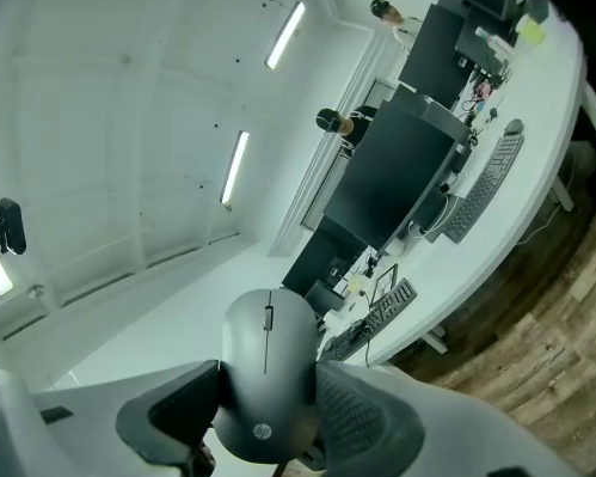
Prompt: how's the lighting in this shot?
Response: The room is brightly lit by ceiling lights, with a slight greenish tint to the image.

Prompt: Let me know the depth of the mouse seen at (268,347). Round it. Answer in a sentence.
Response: Seen from the camera, the mouse seen at (268,347) lies at a depth of 0.1 m.

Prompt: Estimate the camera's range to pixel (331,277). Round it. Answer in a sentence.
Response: Pixel (331,277) appears at a camera distance of 1.4 m.

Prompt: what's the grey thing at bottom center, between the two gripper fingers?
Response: It's a grey computer mouse with an HP logo.

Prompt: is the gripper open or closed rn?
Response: It's partly closed, with the fingers stopped against the sides of the object between them.

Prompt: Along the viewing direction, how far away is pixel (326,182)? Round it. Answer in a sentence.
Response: Pixel (326,182) has a depth from the camera of 4.0 m.

